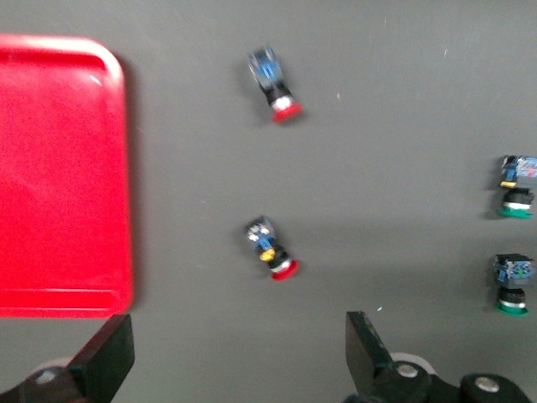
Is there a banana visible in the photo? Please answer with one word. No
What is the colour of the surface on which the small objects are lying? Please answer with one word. Grey
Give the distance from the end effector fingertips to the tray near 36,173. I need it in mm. 403 millimetres away.
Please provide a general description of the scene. A grey surface is viewed from above, with part of a red tray at the left. Four small objects with printed patterns lie on the surface, two with red ends near the middle and two with green ends towards the right. Black gripper fingers are visible along the bottom edge.
